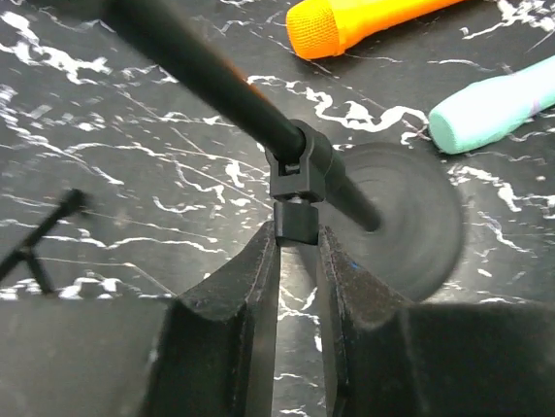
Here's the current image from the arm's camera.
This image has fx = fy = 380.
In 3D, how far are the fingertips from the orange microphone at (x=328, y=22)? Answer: 19.0 cm
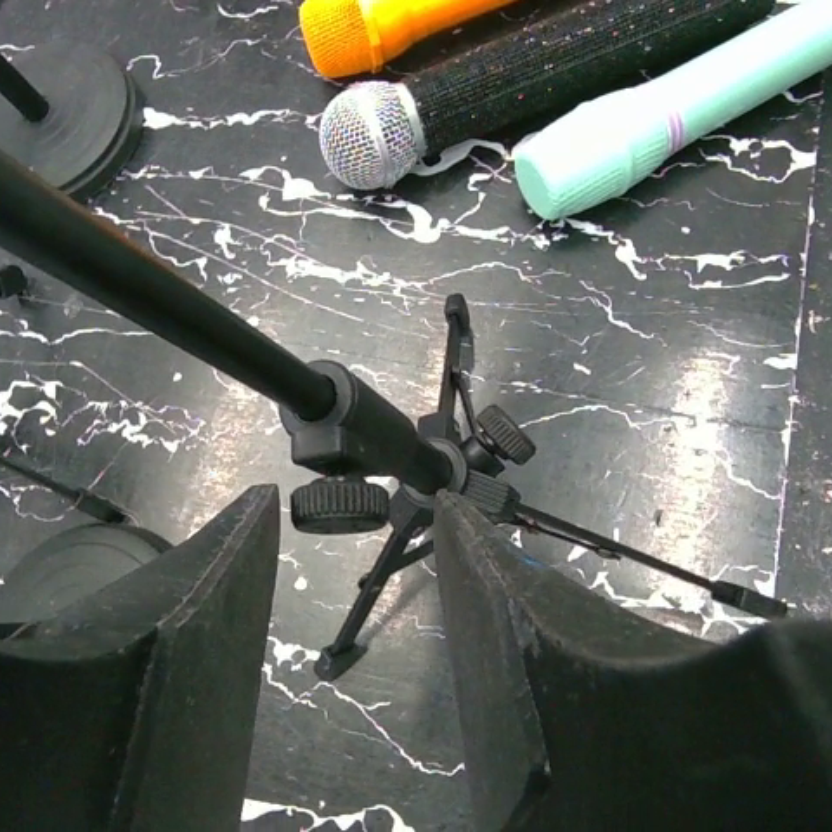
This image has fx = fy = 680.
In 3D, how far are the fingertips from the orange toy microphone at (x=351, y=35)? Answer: 29.7 cm
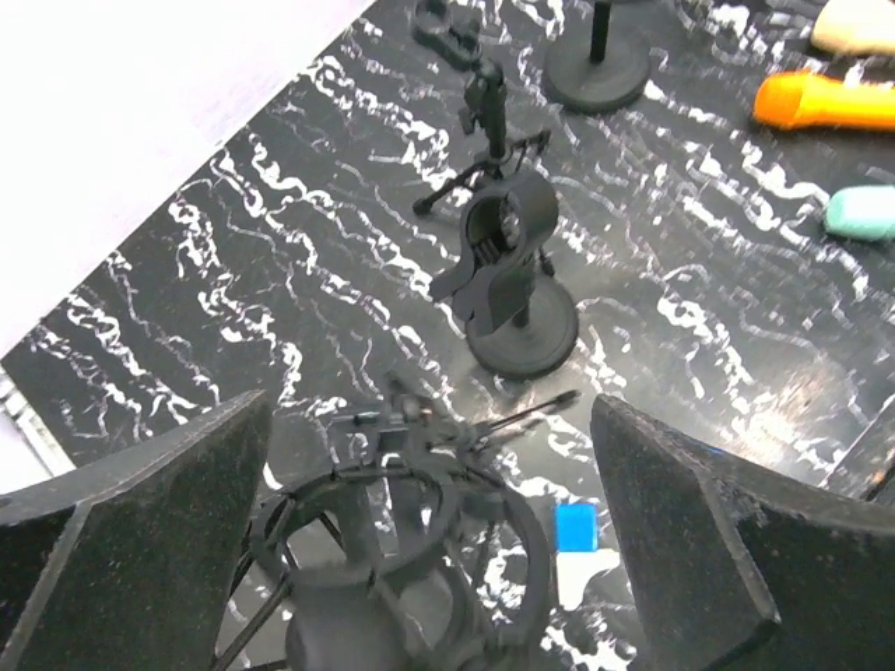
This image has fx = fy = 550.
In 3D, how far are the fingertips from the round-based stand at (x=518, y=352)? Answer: 37.7 cm
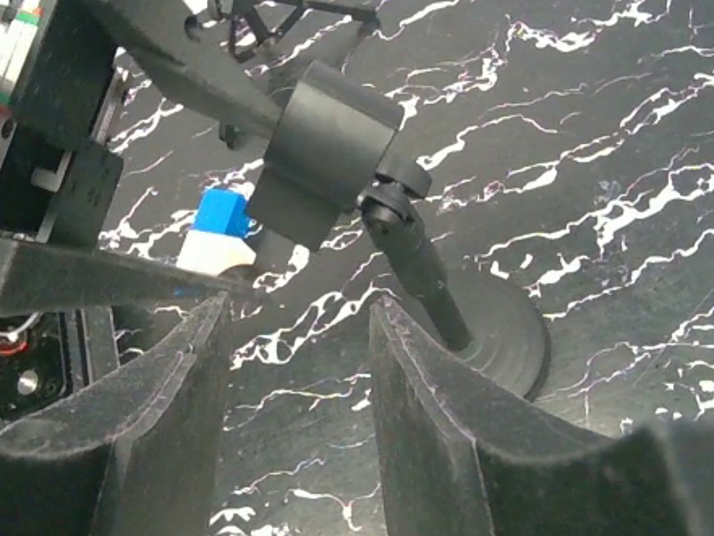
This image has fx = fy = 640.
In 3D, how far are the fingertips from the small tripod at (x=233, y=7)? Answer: 44.0 cm
